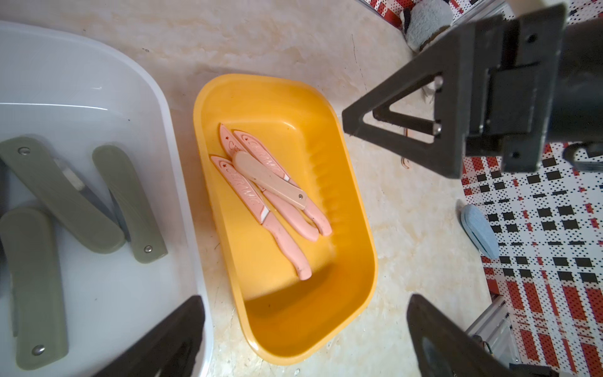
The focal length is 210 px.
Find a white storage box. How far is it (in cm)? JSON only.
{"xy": [97, 81], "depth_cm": 16.2}
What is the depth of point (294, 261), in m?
0.26
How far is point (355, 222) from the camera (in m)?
0.26
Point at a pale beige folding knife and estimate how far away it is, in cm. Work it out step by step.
Location: (271, 181)
Edges: (235, 156), (308, 207)
Size in the image = √((308 - 235)² + (207 - 156)²) = 89 px
Physical size ≈ 10.6 cm
Distance from the camera = focal length × physical size / size in the image = 210 × 10.6 / 89 = 25.0 cm
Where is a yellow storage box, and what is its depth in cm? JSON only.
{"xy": [294, 310], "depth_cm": 23.9}
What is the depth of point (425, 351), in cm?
8.2
